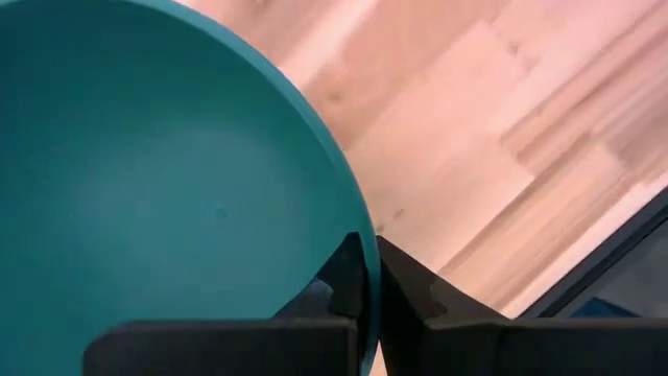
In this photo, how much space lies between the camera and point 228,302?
0.13 m

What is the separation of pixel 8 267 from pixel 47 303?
19 mm

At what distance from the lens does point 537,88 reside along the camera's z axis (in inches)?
7.49

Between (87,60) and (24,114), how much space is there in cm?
3.2

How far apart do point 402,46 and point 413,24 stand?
13mm

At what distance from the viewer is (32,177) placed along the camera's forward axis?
0.12m

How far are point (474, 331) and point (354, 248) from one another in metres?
0.05

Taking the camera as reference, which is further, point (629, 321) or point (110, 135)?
point (110, 135)

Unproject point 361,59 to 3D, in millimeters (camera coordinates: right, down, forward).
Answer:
(14, -77, 196)

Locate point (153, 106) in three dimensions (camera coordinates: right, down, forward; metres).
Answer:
(-0.063, -0.030, 0.116)

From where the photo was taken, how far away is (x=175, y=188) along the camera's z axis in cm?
12.9

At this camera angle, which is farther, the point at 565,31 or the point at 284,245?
the point at 565,31

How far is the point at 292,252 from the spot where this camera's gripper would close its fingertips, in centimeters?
3.1

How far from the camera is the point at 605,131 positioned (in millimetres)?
190

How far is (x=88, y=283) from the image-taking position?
0.13m

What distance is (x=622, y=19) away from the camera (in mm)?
182

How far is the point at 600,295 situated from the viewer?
203 millimetres

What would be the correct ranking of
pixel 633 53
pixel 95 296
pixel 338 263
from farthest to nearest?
pixel 633 53
pixel 95 296
pixel 338 263

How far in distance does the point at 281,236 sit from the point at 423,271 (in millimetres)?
62

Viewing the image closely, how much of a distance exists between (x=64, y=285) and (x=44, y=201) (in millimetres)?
34

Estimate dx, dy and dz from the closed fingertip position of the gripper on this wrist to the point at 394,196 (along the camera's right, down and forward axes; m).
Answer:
(0.025, -0.016, 0.096)

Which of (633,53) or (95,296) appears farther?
(633,53)

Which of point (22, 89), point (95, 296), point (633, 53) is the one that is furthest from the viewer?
point (633, 53)

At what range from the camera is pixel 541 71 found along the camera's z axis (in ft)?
0.62

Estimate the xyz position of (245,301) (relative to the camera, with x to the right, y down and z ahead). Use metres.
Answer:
(-0.036, 0.043, 0.132)

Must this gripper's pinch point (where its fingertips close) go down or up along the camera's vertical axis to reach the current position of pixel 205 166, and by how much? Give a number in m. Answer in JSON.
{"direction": "up", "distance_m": 0.028}

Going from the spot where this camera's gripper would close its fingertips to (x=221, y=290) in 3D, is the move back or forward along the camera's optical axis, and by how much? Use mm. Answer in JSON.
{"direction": "forward", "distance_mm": 24}
